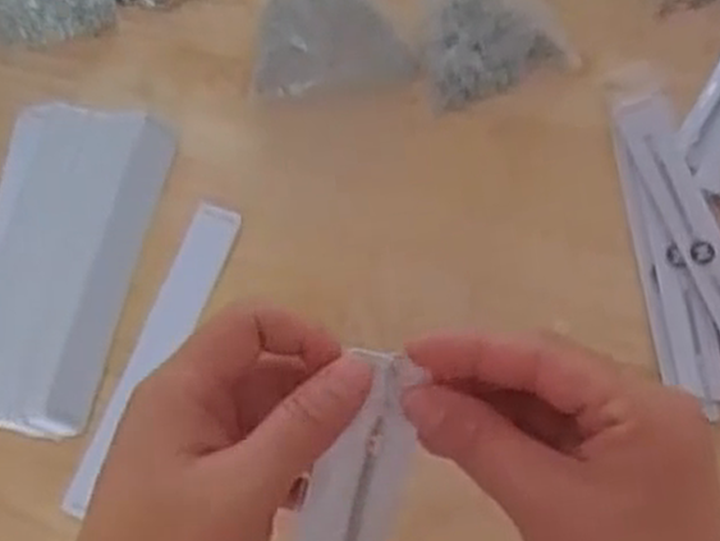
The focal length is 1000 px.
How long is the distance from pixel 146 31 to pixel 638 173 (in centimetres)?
34.8

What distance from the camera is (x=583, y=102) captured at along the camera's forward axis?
26.58 inches

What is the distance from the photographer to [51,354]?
0.59 metres

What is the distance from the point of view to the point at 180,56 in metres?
0.69

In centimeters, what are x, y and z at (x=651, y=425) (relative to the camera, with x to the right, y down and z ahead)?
(8.2, 4.3, 28.2)

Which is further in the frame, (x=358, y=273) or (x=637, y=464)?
(x=358, y=273)

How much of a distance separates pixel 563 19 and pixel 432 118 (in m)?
0.13

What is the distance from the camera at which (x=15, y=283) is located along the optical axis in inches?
23.45

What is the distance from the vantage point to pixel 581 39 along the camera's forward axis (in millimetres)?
697

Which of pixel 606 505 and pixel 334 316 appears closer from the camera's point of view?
pixel 606 505

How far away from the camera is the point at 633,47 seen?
27.36 inches

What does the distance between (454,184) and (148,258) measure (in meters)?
0.20

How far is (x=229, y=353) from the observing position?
12.01 inches

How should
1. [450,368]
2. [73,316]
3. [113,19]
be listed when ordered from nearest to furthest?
[450,368] → [73,316] → [113,19]

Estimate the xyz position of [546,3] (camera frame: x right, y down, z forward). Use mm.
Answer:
(132, -189, 708)

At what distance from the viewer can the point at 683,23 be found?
27.71 inches

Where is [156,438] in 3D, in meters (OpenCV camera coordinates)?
(-0.058, 0.048, 0.287)

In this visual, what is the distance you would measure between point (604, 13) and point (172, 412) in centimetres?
52.4

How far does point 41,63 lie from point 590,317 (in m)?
0.40

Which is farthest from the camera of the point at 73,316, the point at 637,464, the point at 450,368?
the point at 73,316

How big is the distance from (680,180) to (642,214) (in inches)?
1.34

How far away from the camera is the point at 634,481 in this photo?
282 millimetres

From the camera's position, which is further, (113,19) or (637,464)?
(113,19)
